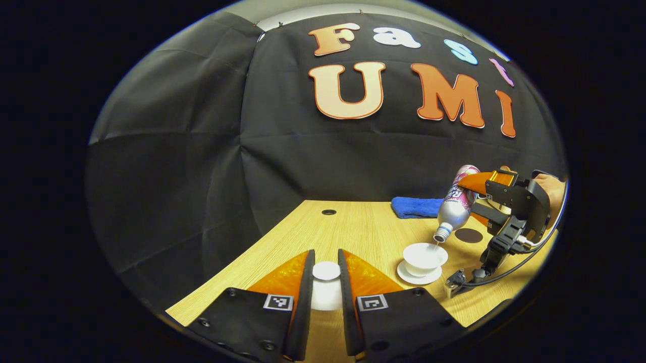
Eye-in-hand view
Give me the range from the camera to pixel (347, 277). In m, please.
Around 0.095 metres.
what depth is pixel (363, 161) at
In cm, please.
Its depth is about 62.7 centimetres.
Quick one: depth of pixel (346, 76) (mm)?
510 millimetres.
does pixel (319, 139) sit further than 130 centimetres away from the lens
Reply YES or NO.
NO
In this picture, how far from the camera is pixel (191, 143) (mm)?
It's about 363 millimetres away.
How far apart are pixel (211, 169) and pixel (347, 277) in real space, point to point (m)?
Just about 0.564 metres.
